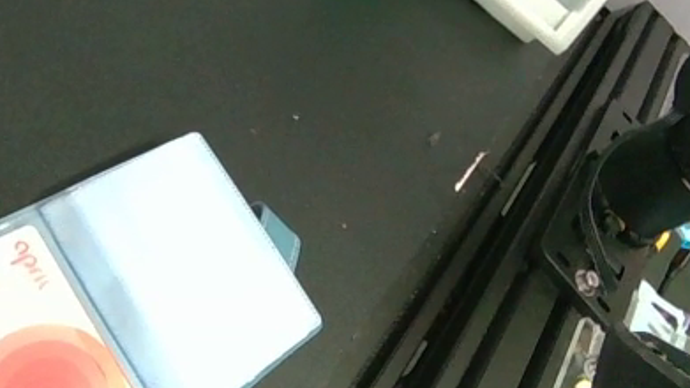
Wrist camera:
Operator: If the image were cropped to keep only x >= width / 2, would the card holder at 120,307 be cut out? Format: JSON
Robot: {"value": "yes"}
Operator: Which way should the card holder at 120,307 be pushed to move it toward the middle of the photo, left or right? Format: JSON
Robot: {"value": "right"}
